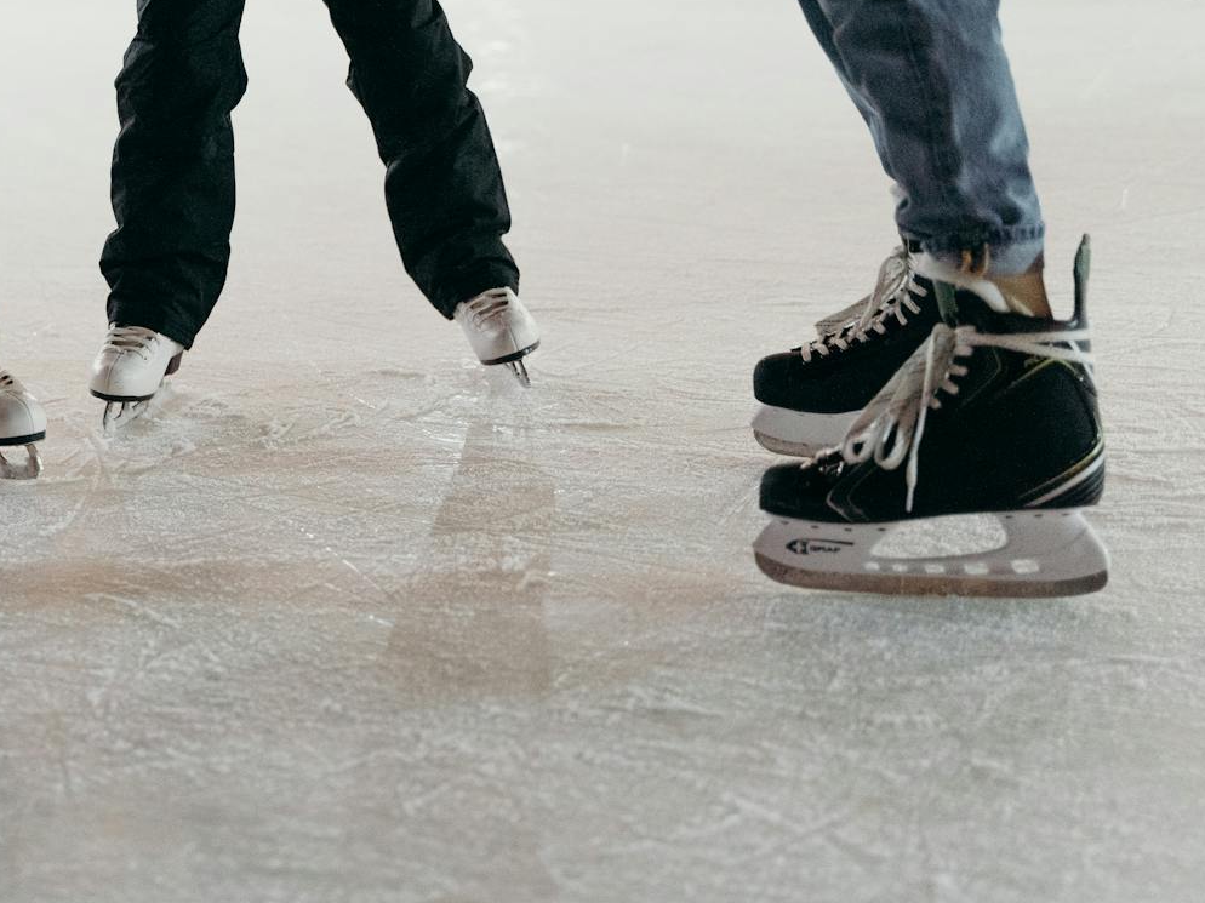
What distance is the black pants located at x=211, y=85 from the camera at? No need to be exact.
309 centimetres.
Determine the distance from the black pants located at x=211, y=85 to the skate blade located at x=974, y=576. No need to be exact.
103 centimetres.
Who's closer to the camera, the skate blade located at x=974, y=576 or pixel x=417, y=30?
The skate blade located at x=974, y=576.
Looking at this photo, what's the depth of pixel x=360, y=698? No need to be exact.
231 centimetres.
